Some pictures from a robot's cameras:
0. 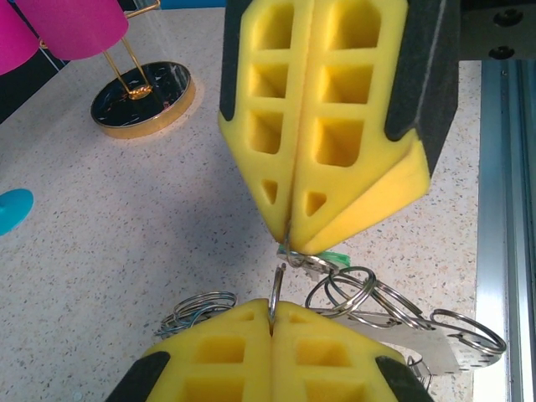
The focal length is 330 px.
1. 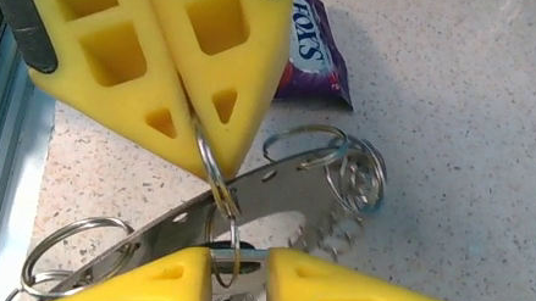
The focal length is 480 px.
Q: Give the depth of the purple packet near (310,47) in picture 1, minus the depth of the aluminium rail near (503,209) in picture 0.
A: 0.095 metres
